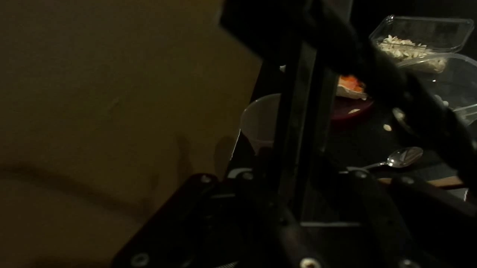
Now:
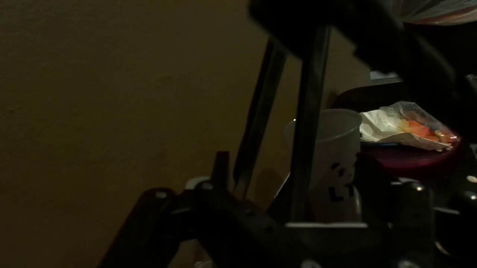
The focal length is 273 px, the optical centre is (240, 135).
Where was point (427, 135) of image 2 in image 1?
[355, 86]
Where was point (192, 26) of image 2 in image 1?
[130, 32]
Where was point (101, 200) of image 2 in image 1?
[91, 249]
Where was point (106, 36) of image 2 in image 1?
[44, 94]
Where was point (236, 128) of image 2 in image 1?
[191, 118]
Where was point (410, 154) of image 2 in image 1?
[342, 104]
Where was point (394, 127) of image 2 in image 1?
hidden
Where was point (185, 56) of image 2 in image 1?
[130, 70]
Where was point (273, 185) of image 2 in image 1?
[228, 149]
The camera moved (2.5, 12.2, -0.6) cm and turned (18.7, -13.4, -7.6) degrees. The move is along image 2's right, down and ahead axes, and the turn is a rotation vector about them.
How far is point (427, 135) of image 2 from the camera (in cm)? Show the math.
Same point in image 1: (355, 86)
Lens distortion: small
Without the rotation = (355, 86) rotated by (-18.7, 13.4, 7.6) degrees = (441, 198)
Disparity in y = 198 - 135 = 63 px
Pixels from centre = 198 - 135 = 63 px
Depth = (focal length · move down - pixels from centre · move ahead) / disparity = (273 · 12.2 - 63 · (-0.6)) / 63 = (3330.6 - (-37.8)) / 63 = 3368.4 / 63 = 53.5 cm
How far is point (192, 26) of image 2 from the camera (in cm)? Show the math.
Same point in image 1: (130, 32)
Lens distortion: small
Without the rotation = (130, 32) rotated by (-18.7, 13.4, 7.6) degrees = (211, 121)
Disparity in y = 121 - 26 = 95 px
Pixels from centre = 121 - 135 = -14 px
Depth = (focal length · move down - pixels from centre · move ahead) / disparity = (273 · 12.2 - (-14) · (-0.6)) / 95 = (3330.6 - 8.4) / 95 = 3322.2 / 95 = 35.0 cm
